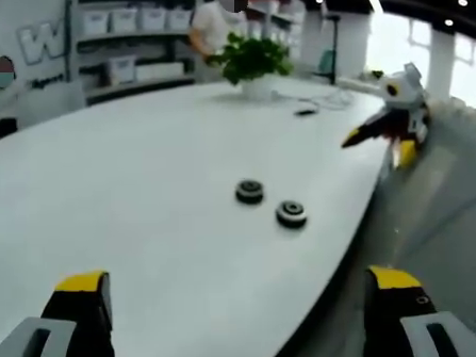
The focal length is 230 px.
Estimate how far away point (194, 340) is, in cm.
15.1
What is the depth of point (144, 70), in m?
2.305
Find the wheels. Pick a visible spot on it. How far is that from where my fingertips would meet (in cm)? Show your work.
Where the fingertips would meet: pixel (240, 273), depth ≈ 11.6 cm
Wheels: pixel (249, 190), depth ≈ 32.9 cm
Ahead = object depth − fingertip depth = 32.9 − 11.6 = 21.3 cm
Right of the fingertips ≈ 2.0 cm
Down from the fingertips ≈ -2.5 cm
Distance = √(ahead² + right² + down²) = √(21.3² + 2.0² + (-2.5)²) = 21.5 cm
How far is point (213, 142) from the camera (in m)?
0.537
